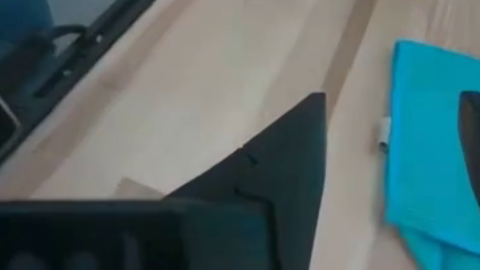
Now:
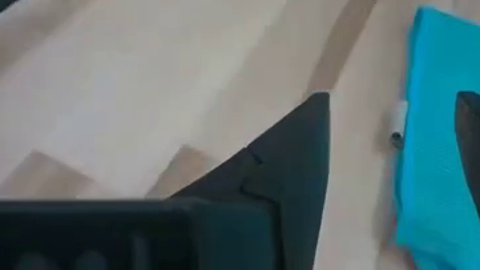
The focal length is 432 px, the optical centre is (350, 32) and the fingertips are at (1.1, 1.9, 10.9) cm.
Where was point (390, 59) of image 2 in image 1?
[375, 84]
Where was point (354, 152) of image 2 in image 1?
[351, 159]
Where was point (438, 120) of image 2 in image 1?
[416, 129]
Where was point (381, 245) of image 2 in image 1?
[376, 226]
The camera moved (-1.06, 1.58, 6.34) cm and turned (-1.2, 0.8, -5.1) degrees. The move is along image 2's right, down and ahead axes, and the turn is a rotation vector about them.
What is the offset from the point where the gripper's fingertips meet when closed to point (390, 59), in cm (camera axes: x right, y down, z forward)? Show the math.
Match in image 1: (375, 84)
Lens distortion: small
Without the rotation = (375, 84) rotated by (1.2, -0.8, 5.1) degrees = (365, 77)
Parallax in x = 365 − 390 = -25 px
Pixels from centre = 365 − 350 = 15 px
Depth = (focal length × move right − pixels from centre × move ahead) / parallax = (432 × (-1.06) − 15 × 6.34) / (-25) = (-457.92 − 95.1) / (-25) = -553.02 / (-25) = 22.1 cm
Right of the camera = (x − centre x) × depth / focal length = (390 − 350) × 22.1 / 432 = 2.0 cm
Down from the camera = (y − centre y) × depth / focal length = (59 − 32) × 22.1 / 432 = 1.4 cm
Offset = (right, down, depth) − fingertips = (2.0, 1.4, 22.1) − (1.1, 1.9, 10.9) = (0.9, -0.5, 11.2) cm
Between the fingers? no
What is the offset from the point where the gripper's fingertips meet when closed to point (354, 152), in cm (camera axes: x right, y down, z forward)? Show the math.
Match in image 1: (351, 159)
Lens distortion: small
Without the rotation = (351, 159) rotated by (1.2, -0.8, 5.1) degrees = (334, 149)
Parallax in x = 334 − 354 = -20 px
Pixels from centre = 334 − 350 = -16 px
Depth = (focal length × move right − pixels from centre × move ahead) / parallax = (432 × (-1.06) − (-16) × 6.34) / (-20) = (-457.92 − (-101.44)) / (-20) = -356.48 / (-20) = 17.8 cm
Right of the camera = (x − centre x) × depth / focal length = (354 − 350) × 17.8 / 432 = 0.2 cm
Down from the camera = (y − centre y) × depth / focal length = (152 − 32) × 17.8 / 432 = 4.9 cm
Offset = (right, down, depth) − fingertips = (0.2, 4.9, 17.8) − (1.1, 1.9, 10.9) = (-0.9, 3.0, 6.9) cm
Between the fingers? no
